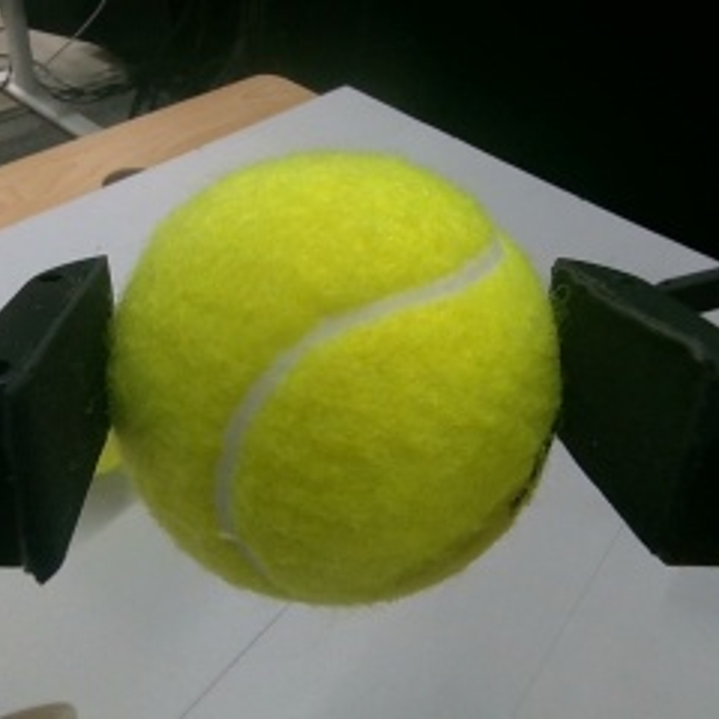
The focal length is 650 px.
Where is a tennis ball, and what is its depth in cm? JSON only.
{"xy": [337, 369], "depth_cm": 7.7}
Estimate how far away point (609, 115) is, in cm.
107.6
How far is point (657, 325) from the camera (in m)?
0.082
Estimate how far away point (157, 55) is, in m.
1.826
